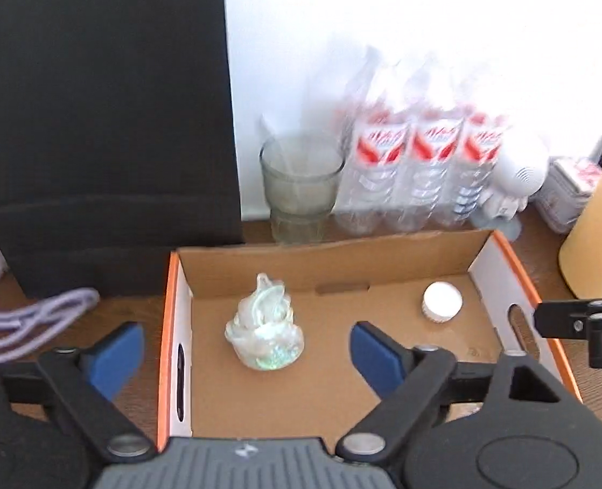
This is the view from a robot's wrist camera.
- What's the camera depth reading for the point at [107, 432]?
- 59 mm.
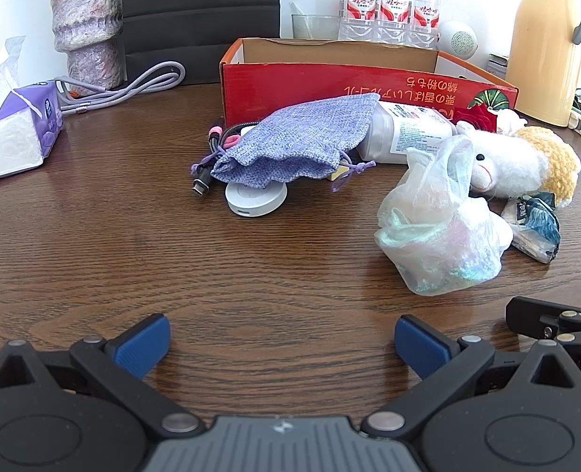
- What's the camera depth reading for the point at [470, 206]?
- 142 mm.
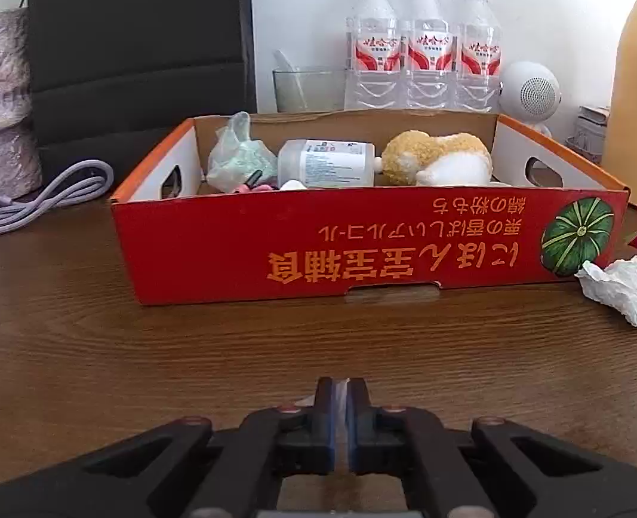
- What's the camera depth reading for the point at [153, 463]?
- 73 mm.
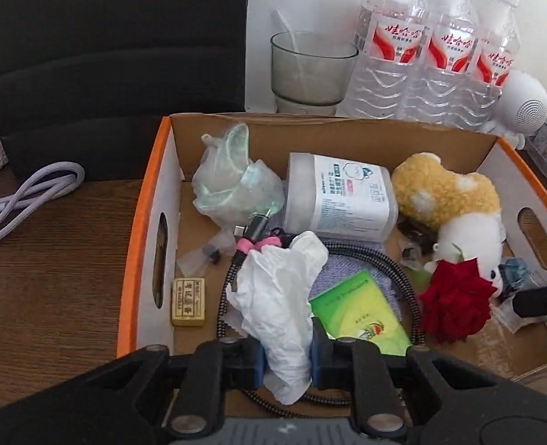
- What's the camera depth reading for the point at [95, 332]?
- 201 mm.
